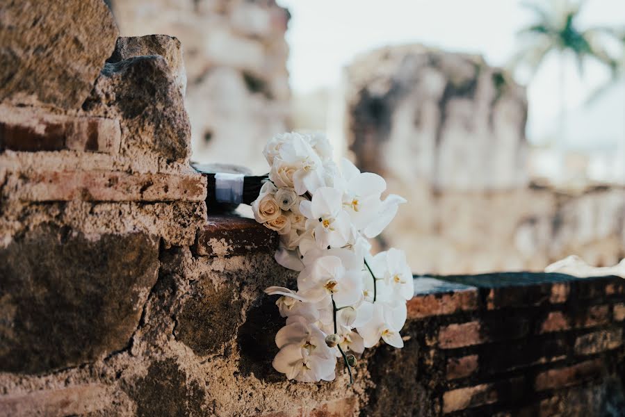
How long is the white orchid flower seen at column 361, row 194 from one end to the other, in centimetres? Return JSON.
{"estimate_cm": 9.8}
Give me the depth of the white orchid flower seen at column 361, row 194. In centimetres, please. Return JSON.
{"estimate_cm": 104.5}
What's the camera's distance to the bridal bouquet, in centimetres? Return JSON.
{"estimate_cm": 99.0}
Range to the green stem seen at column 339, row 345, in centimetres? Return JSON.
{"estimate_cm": 104.1}
